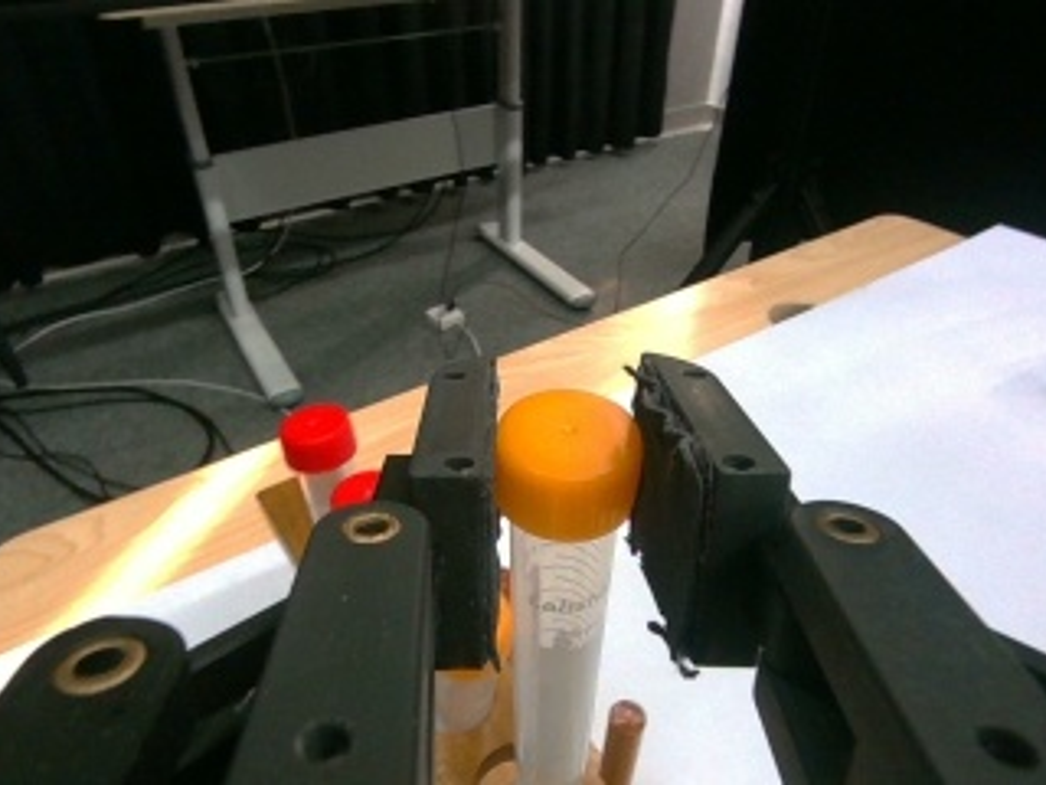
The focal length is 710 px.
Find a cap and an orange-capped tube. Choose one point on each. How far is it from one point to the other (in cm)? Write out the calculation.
Cap: at (315, 433), depth: about 20.2 cm
Orange-capped tube: at (570, 433), depth: about 9.1 cm
Offset in the image plane: about 6.2 cm
Depth offset = 20.2 - 9.1 = 11.1 cm
Total distance = sqrt(offset in the image plane^2 + depth offset^2) = sqrt(6.2^2 + 11.1^2) = 12.7 cm
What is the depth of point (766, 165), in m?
1.53
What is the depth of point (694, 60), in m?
2.67
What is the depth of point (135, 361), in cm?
160.1
